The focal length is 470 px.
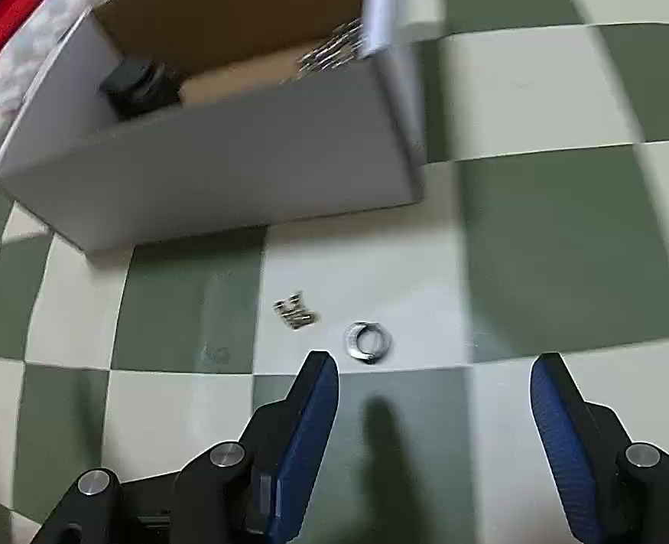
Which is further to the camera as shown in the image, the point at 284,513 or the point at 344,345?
the point at 344,345

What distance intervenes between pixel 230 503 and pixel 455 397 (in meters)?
0.09

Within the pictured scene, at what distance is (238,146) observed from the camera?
0.14 meters

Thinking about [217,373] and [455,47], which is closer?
[217,373]

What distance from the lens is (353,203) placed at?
0.17 m

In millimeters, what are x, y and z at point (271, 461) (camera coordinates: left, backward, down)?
(12, -75, 32)

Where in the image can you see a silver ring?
[368, 340]

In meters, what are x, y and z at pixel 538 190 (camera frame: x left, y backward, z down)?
(-0.072, -0.156, -0.029)

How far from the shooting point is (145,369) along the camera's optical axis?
0.18m

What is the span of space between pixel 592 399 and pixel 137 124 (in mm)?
163

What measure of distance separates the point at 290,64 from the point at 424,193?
11.2 cm

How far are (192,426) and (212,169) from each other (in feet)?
0.30

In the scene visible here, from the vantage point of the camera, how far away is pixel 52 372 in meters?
0.20

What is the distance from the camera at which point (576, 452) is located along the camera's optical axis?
0.228 feet

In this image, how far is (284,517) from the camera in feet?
0.23

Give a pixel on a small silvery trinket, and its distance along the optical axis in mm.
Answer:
[297, 311], 167 mm

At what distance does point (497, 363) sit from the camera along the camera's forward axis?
13.7cm

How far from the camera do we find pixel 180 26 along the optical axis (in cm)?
22.4

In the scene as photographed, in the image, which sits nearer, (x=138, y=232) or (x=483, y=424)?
(x=483, y=424)
